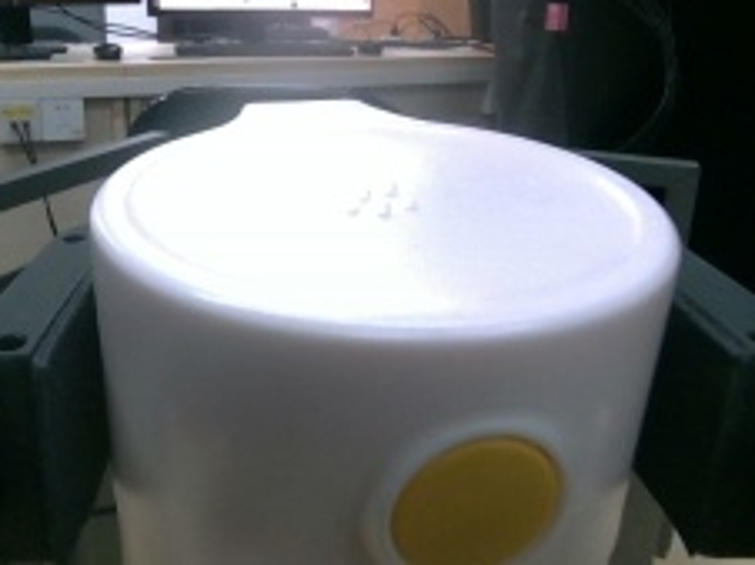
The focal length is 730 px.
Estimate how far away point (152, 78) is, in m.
1.564
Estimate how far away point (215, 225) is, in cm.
7.2
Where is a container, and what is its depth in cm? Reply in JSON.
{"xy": [379, 319], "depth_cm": 5.8}
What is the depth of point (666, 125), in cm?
147.9
